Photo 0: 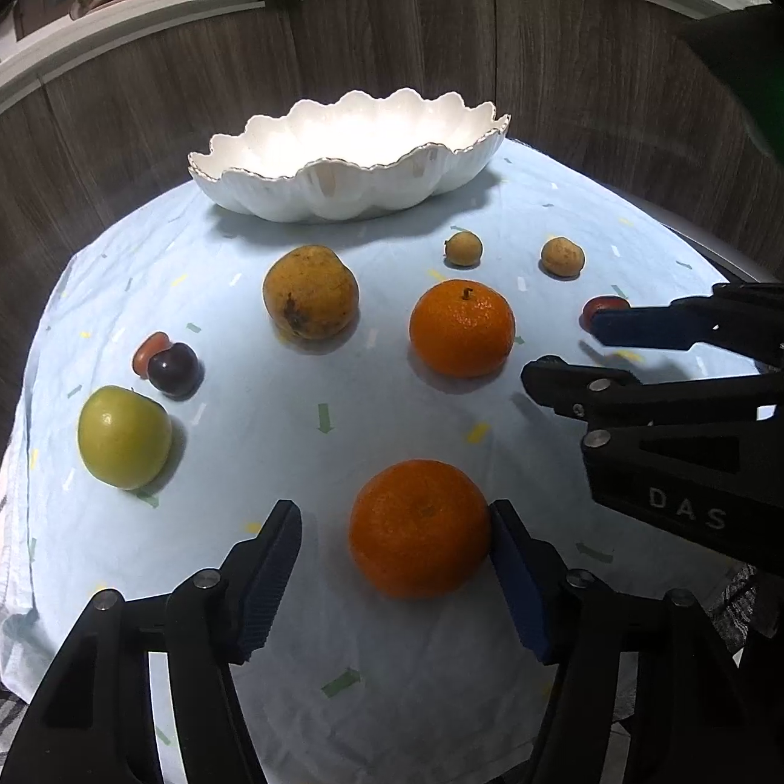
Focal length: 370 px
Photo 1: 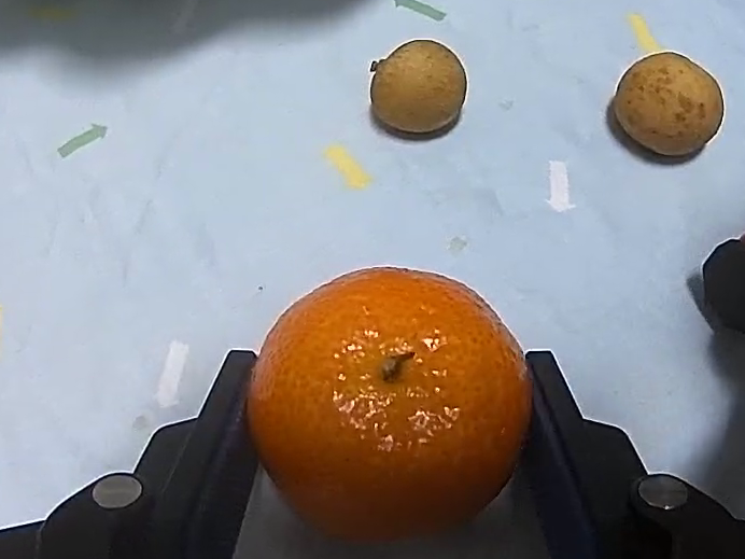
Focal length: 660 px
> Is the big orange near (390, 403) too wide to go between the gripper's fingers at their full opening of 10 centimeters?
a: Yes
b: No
b
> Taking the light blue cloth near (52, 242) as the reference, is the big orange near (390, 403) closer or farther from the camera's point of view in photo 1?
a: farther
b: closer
b
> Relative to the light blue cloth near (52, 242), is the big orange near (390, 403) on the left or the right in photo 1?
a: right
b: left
a
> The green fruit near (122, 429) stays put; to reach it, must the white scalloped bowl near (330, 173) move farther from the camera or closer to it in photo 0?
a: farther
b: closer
b
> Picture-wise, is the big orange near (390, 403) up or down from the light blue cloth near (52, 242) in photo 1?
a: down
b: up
a
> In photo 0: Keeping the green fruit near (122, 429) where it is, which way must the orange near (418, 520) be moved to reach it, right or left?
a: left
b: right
a
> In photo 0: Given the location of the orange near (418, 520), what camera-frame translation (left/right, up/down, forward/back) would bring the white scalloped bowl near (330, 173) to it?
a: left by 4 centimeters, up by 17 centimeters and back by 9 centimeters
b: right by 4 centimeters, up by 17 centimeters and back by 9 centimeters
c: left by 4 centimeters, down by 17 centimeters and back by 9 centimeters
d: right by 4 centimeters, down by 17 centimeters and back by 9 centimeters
d
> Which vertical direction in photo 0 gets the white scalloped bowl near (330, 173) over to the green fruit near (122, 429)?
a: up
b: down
b
